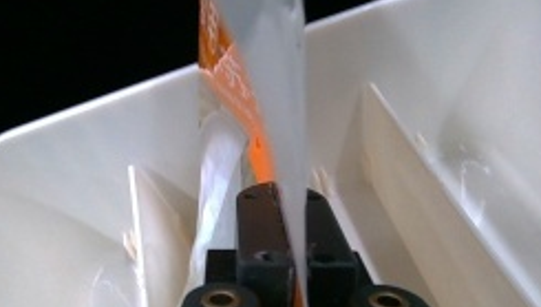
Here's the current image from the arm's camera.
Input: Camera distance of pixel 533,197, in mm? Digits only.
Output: 218
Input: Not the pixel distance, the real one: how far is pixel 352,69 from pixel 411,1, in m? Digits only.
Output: 0.034
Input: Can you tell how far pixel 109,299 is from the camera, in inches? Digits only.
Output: 8.9
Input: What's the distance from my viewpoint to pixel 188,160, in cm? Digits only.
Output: 21.6
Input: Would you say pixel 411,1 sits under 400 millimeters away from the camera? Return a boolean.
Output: True
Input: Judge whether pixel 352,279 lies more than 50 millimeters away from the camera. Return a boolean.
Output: True
